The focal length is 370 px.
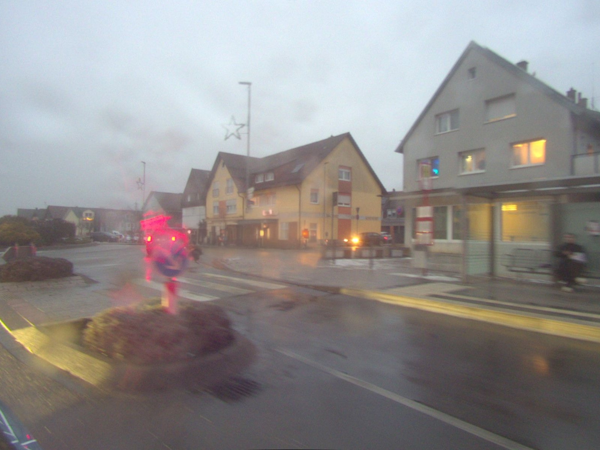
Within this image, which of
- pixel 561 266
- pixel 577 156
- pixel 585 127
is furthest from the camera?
pixel 585 127

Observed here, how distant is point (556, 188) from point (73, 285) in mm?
11830

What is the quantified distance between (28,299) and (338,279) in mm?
6676

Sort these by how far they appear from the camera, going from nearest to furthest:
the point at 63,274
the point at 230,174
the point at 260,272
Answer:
the point at 63,274
the point at 260,272
the point at 230,174

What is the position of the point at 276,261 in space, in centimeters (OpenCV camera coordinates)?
(-89, 135, 1408)

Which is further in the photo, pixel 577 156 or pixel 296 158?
pixel 296 158

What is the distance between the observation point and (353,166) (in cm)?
4215

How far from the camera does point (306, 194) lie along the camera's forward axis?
3792 cm

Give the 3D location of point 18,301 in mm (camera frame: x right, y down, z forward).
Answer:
(-5340, 1412, 7026)

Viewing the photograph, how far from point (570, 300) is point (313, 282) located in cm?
557

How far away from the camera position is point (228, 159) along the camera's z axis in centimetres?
5074

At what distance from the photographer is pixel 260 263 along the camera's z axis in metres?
13.9

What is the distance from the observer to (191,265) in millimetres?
4460

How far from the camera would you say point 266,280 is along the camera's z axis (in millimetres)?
9993

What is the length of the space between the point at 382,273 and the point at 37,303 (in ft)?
27.0

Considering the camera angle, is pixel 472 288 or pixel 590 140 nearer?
pixel 472 288

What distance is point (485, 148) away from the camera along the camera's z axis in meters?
22.3

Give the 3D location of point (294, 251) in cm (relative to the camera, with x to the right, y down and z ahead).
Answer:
(-31, 135, 1924)

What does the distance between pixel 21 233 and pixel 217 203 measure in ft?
113

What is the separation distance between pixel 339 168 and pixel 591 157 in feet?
81.9

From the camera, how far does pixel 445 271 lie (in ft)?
35.7

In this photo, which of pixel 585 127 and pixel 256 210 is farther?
pixel 256 210

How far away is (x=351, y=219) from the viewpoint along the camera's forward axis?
41764mm
